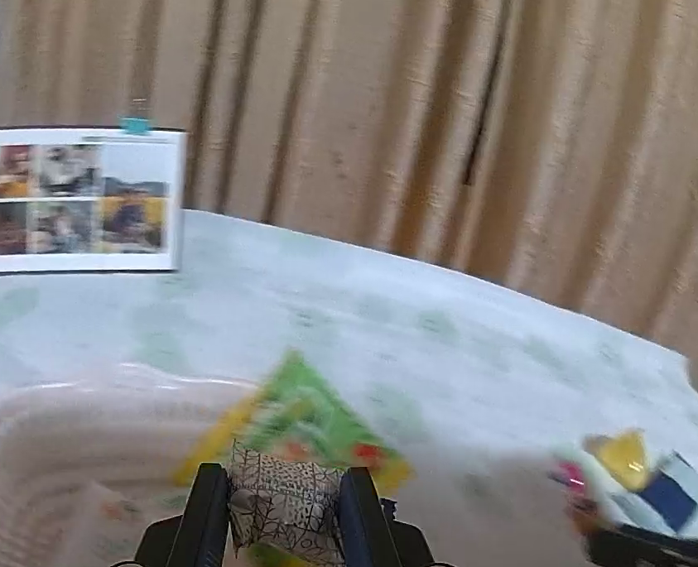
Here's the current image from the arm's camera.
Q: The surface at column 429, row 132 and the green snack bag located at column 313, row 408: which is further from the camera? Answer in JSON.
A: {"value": "surface at column 429, row 132"}
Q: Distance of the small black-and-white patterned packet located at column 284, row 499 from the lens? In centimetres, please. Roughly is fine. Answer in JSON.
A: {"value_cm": 12}
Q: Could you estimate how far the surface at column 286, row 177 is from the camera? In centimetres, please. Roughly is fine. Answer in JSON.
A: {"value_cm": 96}
